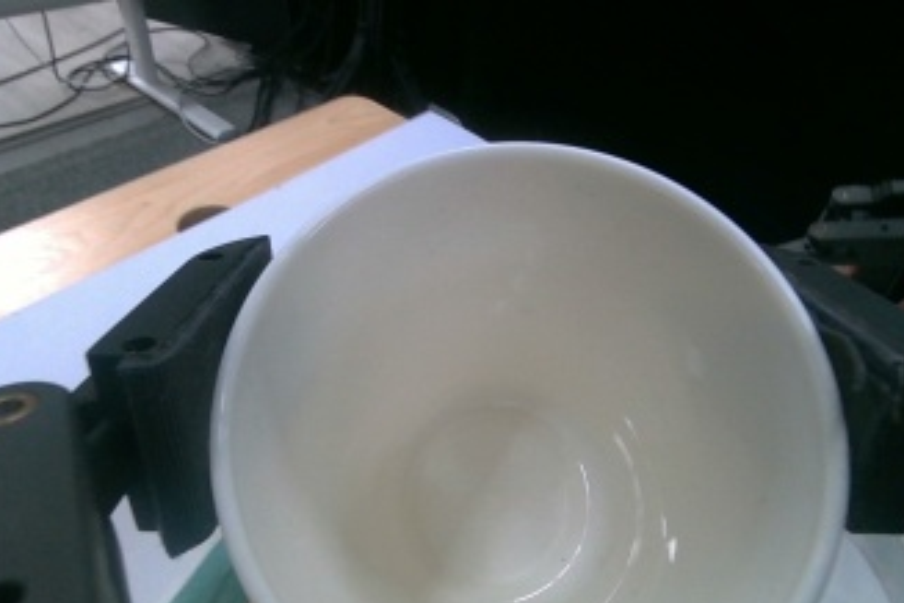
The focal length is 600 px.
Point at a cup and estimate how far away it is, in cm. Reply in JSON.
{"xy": [523, 416], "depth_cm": 12.1}
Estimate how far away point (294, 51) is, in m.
1.752
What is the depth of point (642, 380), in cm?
10.3
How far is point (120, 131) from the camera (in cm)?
159.9
